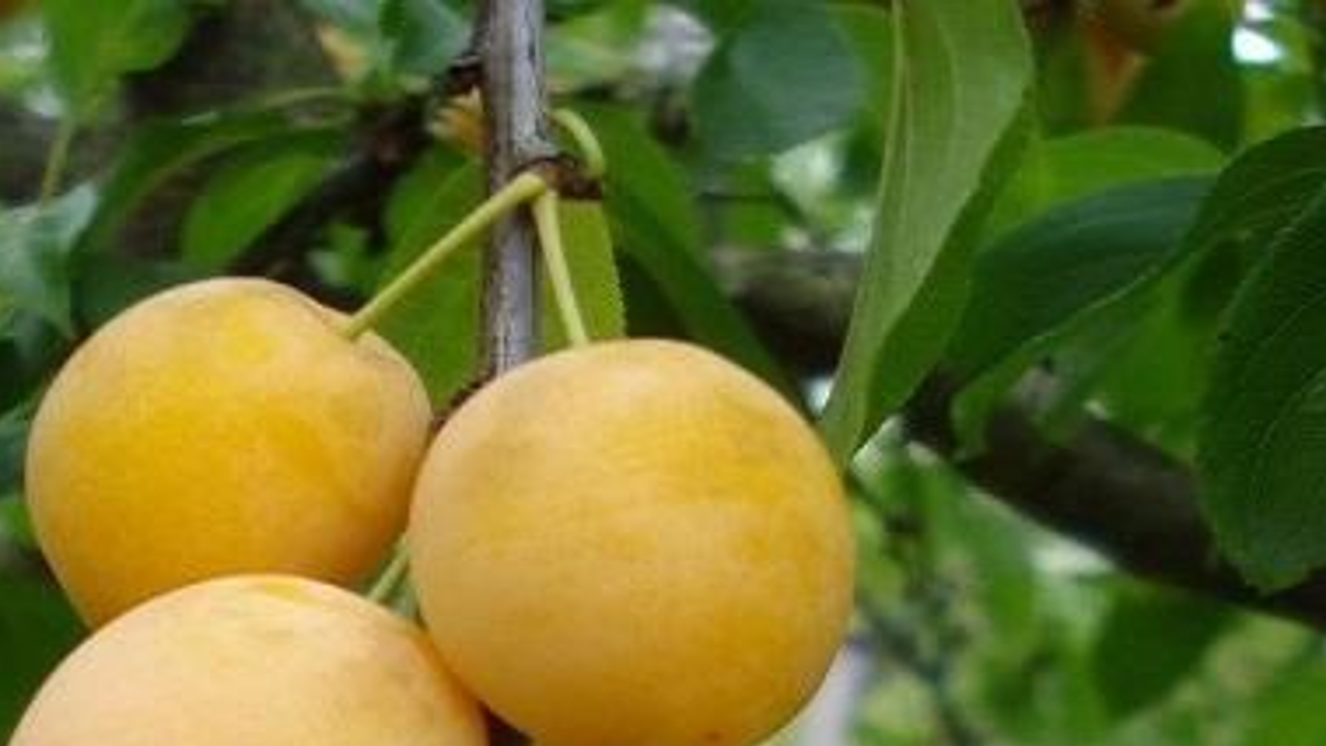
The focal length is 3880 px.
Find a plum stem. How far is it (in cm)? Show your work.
Pixel: (446, 250)
Opposite edges: (344, 334), (537, 173)
Size in pixels = √((537 - 344)² + (334 - 173)²) = 251 px
Physical size ≈ 2.1 cm
Depth = focal length × physical size / size in pixels = 3880 × 2.1 / 251 = 32.5 cm
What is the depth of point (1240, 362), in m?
0.395
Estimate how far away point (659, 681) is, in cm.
29.4
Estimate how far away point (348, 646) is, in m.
0.297
